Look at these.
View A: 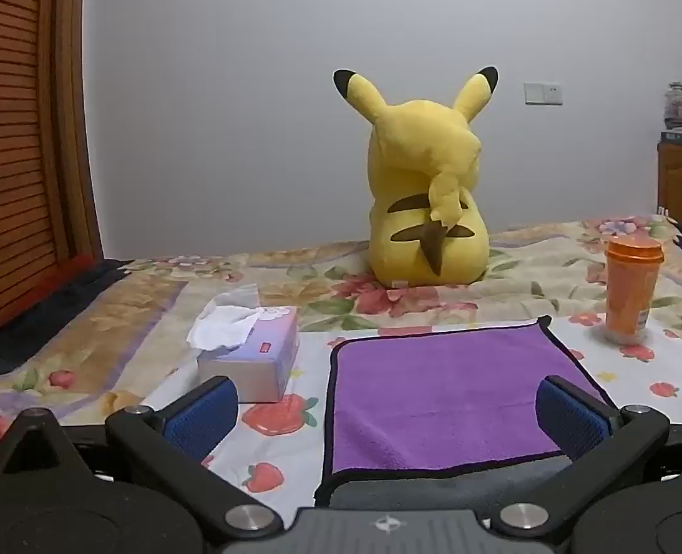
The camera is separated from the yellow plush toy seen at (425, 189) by 834 millimetres.
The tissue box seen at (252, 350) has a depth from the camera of 490 millimetres.
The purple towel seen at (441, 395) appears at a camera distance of 470 millimetres.
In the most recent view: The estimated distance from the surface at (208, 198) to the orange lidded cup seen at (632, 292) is 1682 millimetres.
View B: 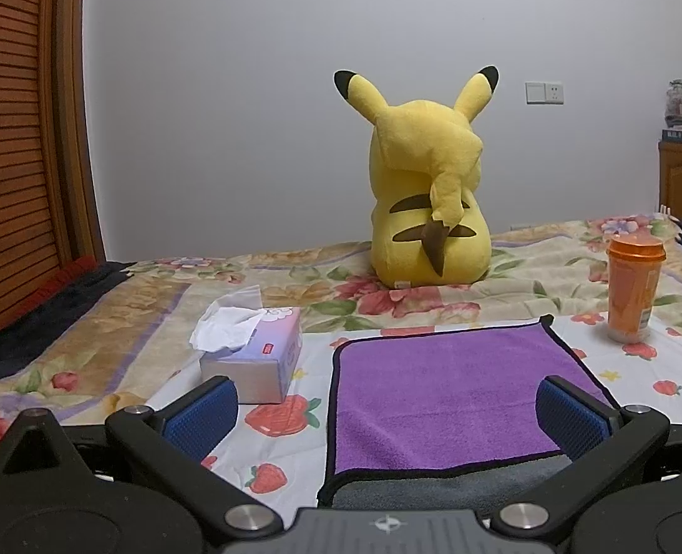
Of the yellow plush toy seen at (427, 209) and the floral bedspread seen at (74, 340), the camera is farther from the yellow plush toy.
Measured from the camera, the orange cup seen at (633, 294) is 504 millimetres away.
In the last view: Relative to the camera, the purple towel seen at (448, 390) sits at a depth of 479 millimetres.
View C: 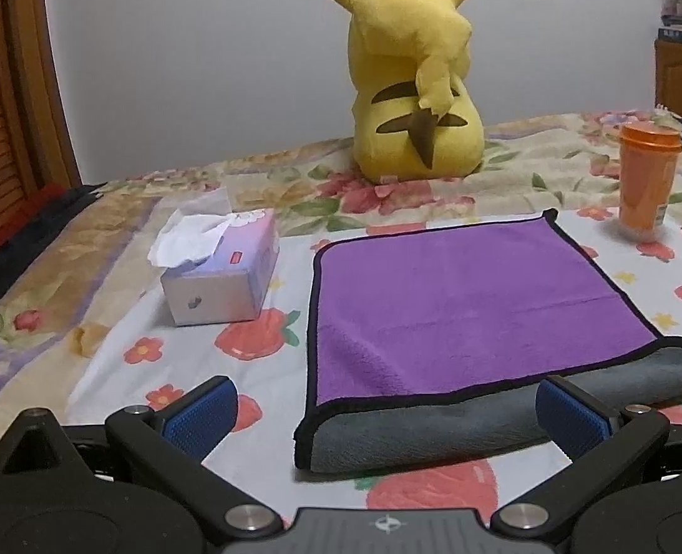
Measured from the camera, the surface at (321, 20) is 1536 millimetres away.
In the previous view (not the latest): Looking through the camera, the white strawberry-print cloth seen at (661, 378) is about 431 millimetres away.
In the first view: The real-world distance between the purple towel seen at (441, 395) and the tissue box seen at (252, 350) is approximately 206 millimetres.
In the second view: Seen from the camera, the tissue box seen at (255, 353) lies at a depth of 488 millimetres.
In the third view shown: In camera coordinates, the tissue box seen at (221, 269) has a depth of 418 millimetres.
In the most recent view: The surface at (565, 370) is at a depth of 301 millimetres.
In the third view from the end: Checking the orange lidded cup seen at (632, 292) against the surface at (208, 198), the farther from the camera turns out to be the surface at (208, 198).
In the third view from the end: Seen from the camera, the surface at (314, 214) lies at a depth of 1872 millimetres.
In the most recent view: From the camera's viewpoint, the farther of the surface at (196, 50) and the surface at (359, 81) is the surface at (196, 50).
